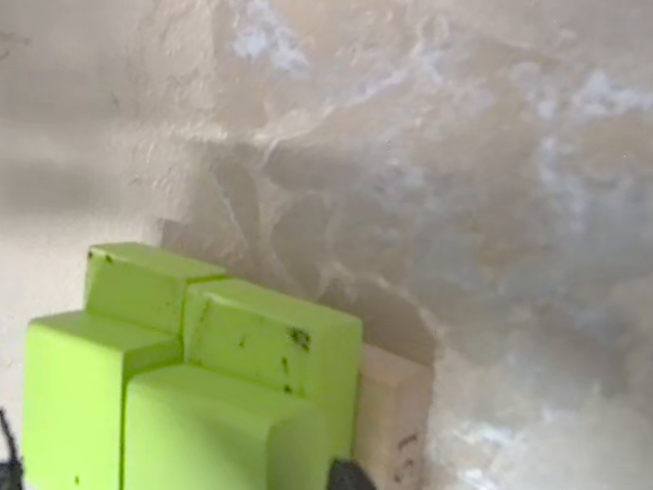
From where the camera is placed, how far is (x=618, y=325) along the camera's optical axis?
12.2 cm

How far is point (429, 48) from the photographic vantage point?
0.133 metres

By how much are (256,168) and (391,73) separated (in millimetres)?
37

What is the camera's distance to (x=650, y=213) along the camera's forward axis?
0.118 m

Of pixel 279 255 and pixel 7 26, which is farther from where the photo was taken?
pixel 7 26

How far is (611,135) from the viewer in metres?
0.120

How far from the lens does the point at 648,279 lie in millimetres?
119

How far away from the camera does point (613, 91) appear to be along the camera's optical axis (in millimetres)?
119

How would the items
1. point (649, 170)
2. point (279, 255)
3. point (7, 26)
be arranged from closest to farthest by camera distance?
1. point (649, 170)
2. point (279, 255)
3. point (7, 26)

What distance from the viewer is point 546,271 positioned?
127 millimetres

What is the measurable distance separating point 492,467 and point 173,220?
85 millimetres

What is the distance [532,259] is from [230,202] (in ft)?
0.217

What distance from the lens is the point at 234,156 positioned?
6.27 inches

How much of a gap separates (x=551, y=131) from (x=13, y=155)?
0.532 feet

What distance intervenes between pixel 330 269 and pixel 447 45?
0.158 feet

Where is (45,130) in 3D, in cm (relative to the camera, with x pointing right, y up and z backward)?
(-8.7, 3.3, -19.8)

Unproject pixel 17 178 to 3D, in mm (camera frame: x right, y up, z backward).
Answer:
(-101, 20, -208)

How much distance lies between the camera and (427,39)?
0.133 m

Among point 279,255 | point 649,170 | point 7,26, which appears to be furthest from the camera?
point 7,26

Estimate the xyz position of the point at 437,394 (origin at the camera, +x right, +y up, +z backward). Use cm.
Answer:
(1.8, -2.4, -13.9)

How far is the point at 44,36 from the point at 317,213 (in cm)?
11.2

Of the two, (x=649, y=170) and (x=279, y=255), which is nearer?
(x=649, y=170)
